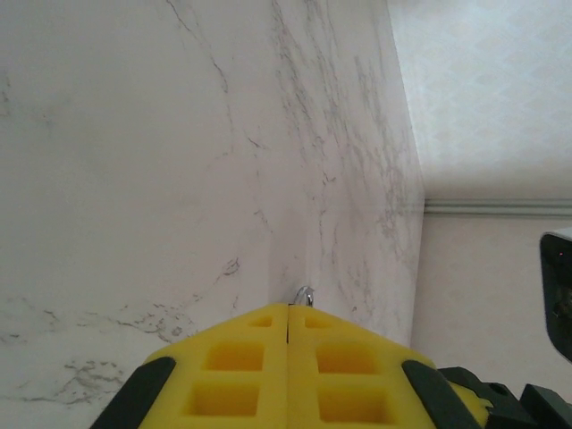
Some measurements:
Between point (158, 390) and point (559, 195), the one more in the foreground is point (158, 390).
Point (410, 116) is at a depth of 642 mm.
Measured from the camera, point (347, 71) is 336 mm away.
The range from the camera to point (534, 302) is 702 mm.
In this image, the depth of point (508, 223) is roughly 792 mm.
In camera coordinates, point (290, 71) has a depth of 234 mm.
